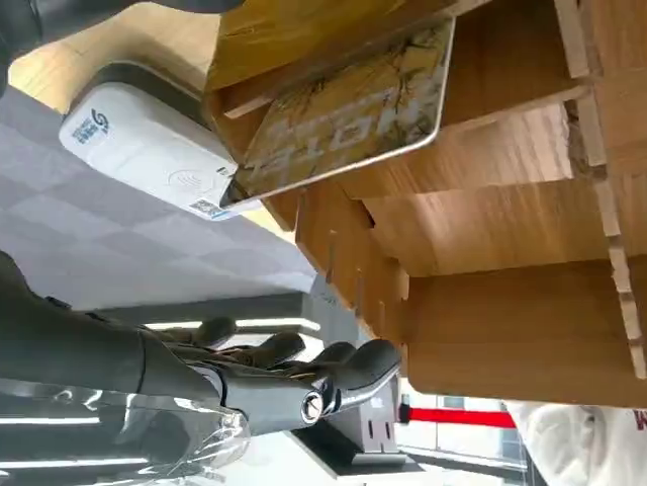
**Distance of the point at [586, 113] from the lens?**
Somewhere near 10.8 centimetres.

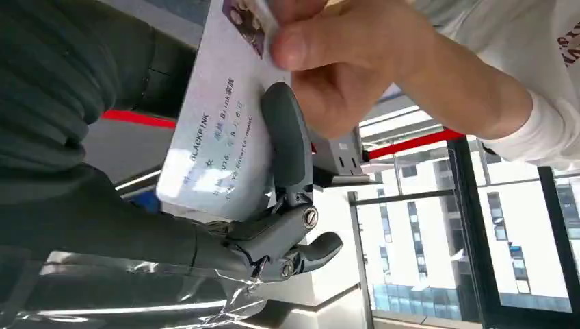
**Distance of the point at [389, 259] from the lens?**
Somewhere near 377.4 centimetres.

